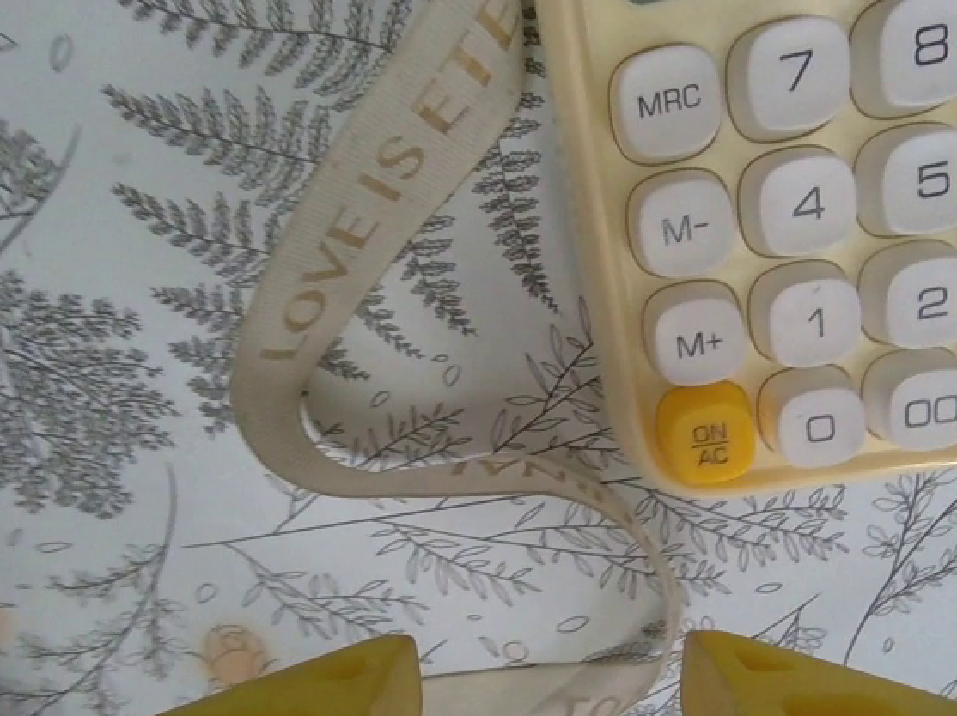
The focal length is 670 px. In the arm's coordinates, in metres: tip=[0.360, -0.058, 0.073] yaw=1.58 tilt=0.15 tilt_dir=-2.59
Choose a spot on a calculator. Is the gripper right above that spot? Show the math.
Calculator: pixel (830, 193)
Where the gripper would land: (566, 503)
Offset right in the image ≈ 0.043 m
Offset up in the image ≈ 0.062 m
Image right, in the arm's axes = (cos(yaw), sin(yaw)) = (cos(1.58), sin(1.58)) = (-0.009, 1.000)
Image up, in the arm's axes = (-sin(yaw), cos(yaw)) = (-1.000, -0.009)
Move = offset right × image right + offset up × image up = 0.043 × (-0.009, 1.000) + 0.062 × (-1.000, -0.009) = (-0.062, 0.042) m
New position = tip + move = (0.360, -0.058) + (-0.062, 0.042) = (0.298, -0.016) m
Distance to move = √((-0.062)² + 0.042²) = 0.075 m
Lined up (within 0.02 m)? 0.075 ≥ 0.02, so no
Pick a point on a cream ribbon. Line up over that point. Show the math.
Cream ribbon: pixel (444, 98)
Where the gripper would land: (566, 503)
Offset right in the image ≈ -0.019 m
Offset up in the image ≈ 0.079 m
Image right, in the arm's axes = (cos(yaw), sin(yaw)) = (cos(1.58), sin(1.58)) = (-0.009, 1.000)
Image up, in the arm's axes = (-sin(yaw), cos(yaw)) = (-1.000, -0.009)
Move = offset right × image right + offset up × image up = -0.019 × (-0.009, 1.000) + 0.079 × (-1.000, -0.009) = (-0.079, -0.020) m
New position = tip + move = (0.360, -0.058) + (-0.079, -0.020) = (0.281, -0.078) m
Distance to move = √((-0.079)² + (-0.020)²) = 0.081 m
Already lined up (within 0.02 m)? 0.081 ≥ 0.02, so no
